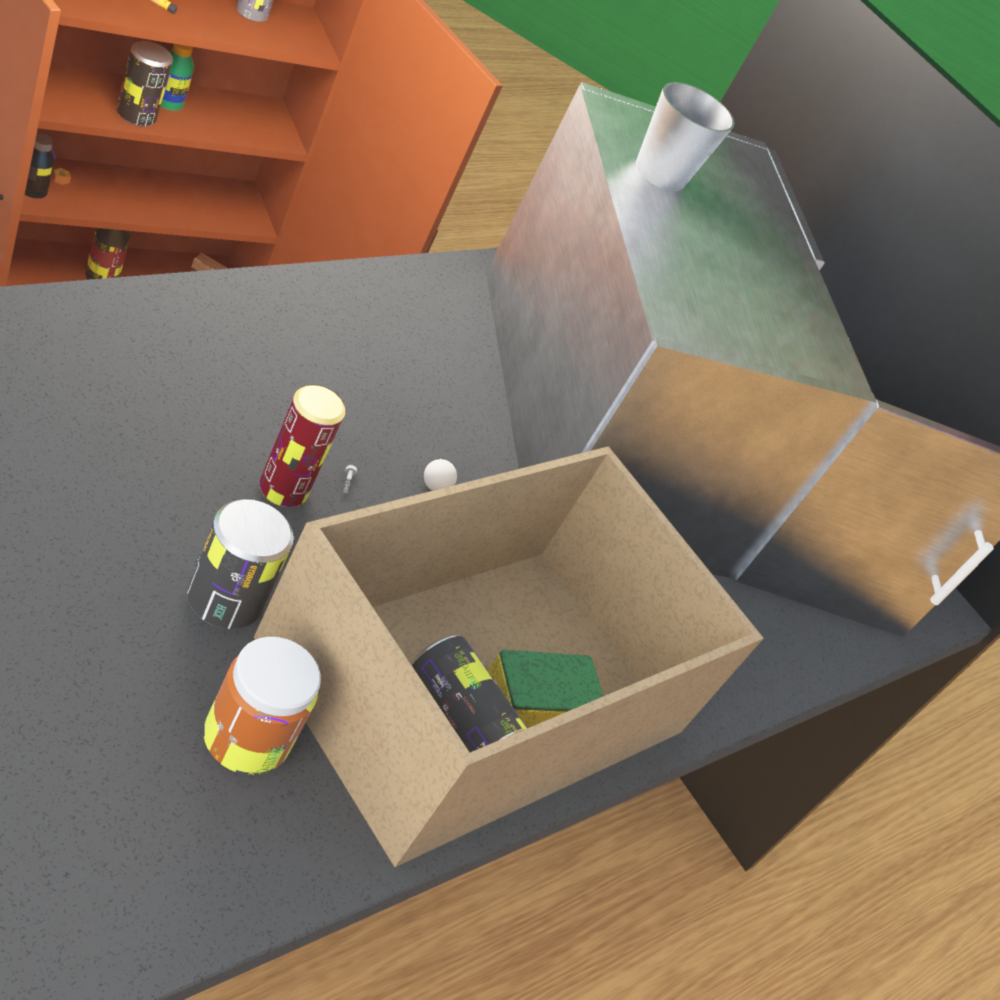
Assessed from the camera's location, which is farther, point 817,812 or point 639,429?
point 817,812

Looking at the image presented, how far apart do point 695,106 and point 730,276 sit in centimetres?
22.4

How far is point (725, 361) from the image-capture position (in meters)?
1.373

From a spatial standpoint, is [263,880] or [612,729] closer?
[263,880]

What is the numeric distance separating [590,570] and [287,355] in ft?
1.436

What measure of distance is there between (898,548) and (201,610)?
804mm

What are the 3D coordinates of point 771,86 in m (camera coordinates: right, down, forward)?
(0.377, -0.574, 1.887)

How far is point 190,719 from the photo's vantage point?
1.205 m

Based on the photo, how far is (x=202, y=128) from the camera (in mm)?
2293

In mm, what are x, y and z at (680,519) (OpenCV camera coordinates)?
(205, 22, 1542)

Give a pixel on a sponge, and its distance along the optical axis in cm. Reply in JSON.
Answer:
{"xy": [545, 683], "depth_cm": 134.2}

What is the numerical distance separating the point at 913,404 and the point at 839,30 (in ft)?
1.647

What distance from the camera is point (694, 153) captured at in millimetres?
1528

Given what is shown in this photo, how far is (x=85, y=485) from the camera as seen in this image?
1.335 metres

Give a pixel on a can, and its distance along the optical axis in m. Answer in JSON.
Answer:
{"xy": [301, 446], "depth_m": 1.355}

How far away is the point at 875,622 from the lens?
1669 mm

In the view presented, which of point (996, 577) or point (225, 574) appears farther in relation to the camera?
point (996, 577)

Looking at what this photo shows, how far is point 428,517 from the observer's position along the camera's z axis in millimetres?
1290

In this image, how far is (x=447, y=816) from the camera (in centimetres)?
115.9
